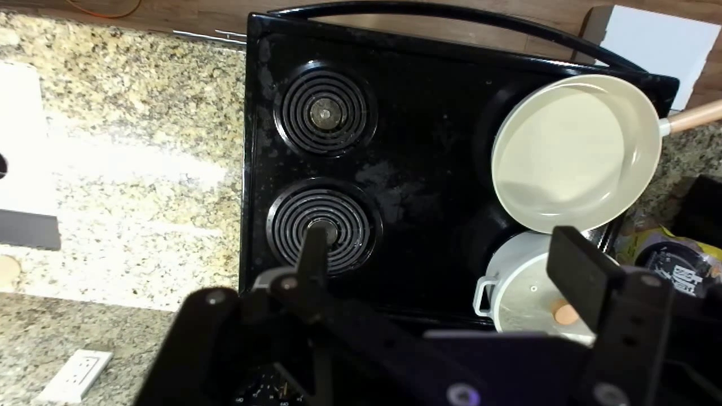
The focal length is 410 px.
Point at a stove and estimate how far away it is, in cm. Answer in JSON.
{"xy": [379, 106], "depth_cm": 73.9}
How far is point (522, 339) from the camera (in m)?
0.095
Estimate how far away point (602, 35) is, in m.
1.403
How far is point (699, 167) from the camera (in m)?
0.831
